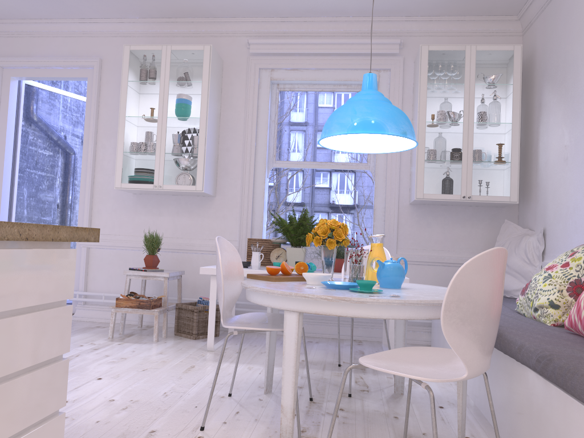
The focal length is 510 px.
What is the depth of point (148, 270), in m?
4.352
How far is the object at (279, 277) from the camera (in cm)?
272.0
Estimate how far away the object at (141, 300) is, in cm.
410.0
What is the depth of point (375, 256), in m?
2.636
